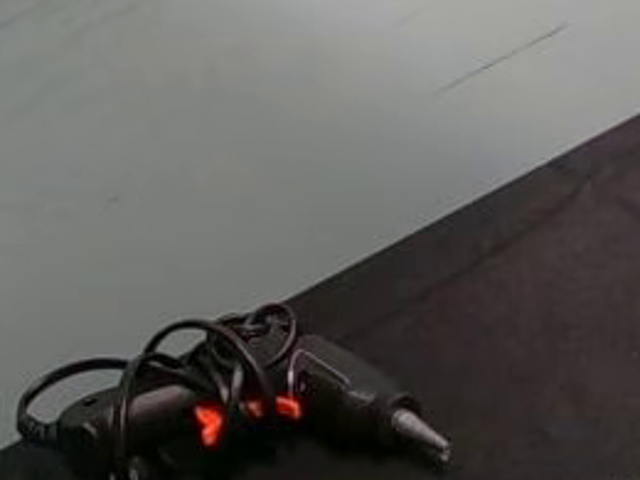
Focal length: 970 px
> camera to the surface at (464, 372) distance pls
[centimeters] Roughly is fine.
Somewhere near 37 centimeters.
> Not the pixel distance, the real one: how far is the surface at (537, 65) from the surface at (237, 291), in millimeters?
About 295 millimeters, straight-line.
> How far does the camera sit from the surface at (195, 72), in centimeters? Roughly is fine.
It's roughly 69 centimeters from the lens.
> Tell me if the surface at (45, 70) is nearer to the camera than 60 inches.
yep
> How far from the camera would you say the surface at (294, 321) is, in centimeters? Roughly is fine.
The camera is 37 centimeters from the surface at (294, 321).
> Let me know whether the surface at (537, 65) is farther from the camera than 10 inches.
yep
